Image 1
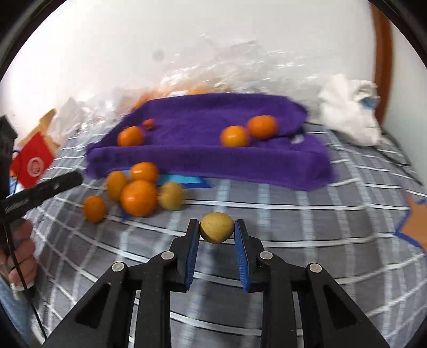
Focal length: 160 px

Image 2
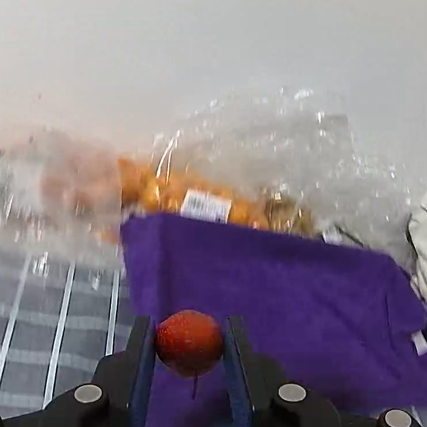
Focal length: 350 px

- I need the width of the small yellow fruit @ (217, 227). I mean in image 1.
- 0.023 m
